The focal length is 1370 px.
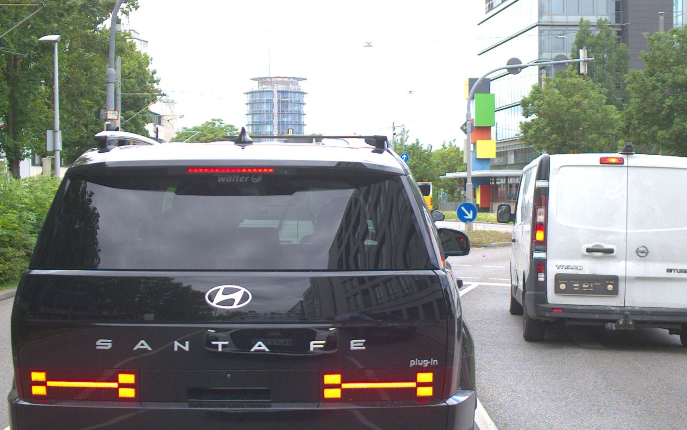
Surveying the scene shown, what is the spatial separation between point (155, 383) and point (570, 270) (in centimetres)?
894

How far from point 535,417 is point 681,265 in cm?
436

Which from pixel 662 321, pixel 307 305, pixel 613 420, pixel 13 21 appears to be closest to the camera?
pixel 307 305

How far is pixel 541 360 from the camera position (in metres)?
12.8

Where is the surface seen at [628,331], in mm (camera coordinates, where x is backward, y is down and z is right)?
(-13233, 1114, 2741)

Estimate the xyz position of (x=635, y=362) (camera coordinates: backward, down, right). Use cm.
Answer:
(-1266, 135, 268)

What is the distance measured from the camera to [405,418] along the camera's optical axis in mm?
4972

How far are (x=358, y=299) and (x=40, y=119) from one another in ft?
156

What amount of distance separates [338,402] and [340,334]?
0.24 m

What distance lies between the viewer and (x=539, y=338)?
13.9 meters

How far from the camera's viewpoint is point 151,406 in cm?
488

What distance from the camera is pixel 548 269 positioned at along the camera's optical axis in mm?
13315

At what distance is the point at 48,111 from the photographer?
51218mm

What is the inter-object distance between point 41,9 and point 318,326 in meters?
43.6

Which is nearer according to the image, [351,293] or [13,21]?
[351,293]

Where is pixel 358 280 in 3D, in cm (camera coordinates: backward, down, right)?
(-491, 23, 5)

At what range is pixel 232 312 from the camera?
5.03 metres

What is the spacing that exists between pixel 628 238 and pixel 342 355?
8832 mm

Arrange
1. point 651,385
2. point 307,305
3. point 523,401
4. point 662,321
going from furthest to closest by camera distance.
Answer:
1. point 662,321
2. point 651,385
3. point 523,401
4. point 307,305

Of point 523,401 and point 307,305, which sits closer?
point 307,305

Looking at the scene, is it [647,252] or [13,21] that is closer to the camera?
[647,252]

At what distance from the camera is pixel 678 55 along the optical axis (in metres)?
66.3

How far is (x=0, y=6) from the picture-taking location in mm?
42002
